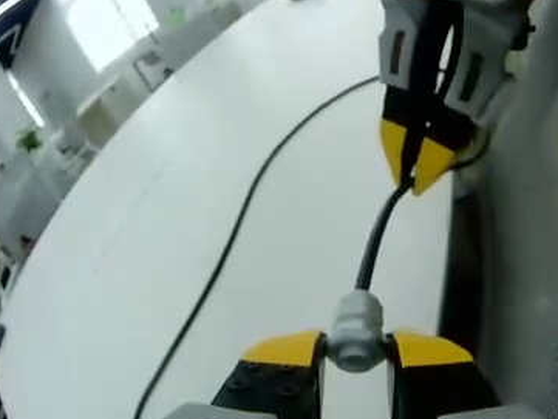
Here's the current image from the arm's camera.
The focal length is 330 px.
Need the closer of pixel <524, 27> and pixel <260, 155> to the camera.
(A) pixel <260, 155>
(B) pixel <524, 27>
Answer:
B
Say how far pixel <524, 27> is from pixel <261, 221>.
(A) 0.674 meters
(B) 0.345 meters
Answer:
B
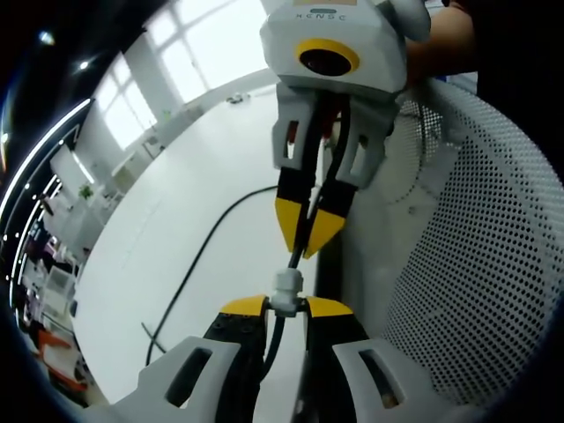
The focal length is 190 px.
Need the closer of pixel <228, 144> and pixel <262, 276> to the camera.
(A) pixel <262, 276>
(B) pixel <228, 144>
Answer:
A
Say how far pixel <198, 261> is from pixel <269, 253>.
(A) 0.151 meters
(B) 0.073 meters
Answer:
A
